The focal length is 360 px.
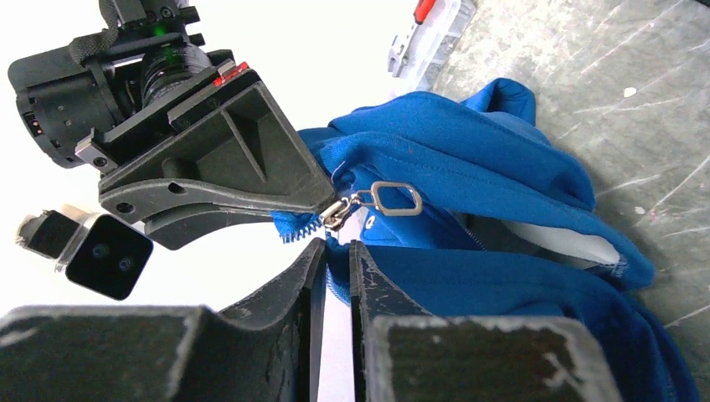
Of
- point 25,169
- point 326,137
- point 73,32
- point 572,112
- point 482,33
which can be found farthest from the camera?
point 25,169

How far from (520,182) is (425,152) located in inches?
2.15

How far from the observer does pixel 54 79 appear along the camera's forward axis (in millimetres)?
222

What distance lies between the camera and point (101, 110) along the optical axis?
8.89 inches

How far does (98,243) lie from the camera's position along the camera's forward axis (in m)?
0.207

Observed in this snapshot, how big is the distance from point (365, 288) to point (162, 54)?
0.234 meters

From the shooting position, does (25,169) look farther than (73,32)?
Yes

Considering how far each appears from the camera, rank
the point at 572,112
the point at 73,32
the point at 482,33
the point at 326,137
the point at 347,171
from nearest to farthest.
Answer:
the point at 347,171 < the point at 326,137 < the point at 572,112 < the point at 482,33 < the point at 73,32

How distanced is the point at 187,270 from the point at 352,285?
77.5cm

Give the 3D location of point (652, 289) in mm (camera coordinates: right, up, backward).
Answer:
(248, -71, -297)

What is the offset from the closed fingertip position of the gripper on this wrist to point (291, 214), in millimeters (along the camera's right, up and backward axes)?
(-21, 13, -6)

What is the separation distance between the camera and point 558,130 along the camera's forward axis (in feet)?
1.285

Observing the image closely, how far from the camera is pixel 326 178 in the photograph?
151 millimetres

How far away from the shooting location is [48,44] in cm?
62.7

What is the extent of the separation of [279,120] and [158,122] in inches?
2.72

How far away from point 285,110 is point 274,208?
71.9 centimetres

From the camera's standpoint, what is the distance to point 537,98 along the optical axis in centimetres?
41.9

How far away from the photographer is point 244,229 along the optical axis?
87.6 centimetres

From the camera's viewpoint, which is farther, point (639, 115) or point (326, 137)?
point (639, 115)

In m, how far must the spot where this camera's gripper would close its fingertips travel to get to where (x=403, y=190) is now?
0.040

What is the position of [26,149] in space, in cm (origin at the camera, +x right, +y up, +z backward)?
(-66.2, 10.9, -72.2)

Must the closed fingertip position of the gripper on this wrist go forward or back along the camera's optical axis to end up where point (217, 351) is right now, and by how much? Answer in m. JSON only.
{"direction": "back", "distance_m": 0.110}

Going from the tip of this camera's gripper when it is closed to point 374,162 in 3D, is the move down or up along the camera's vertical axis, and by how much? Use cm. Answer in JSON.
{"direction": "up", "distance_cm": 3.5}

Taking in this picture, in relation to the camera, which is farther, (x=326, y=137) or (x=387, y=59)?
(x=387, y=59)

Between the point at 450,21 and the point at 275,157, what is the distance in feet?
1.635

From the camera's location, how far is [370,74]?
2.613 feet

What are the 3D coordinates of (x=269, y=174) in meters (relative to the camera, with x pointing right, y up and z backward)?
(-0.039, 0.013, -0.166)
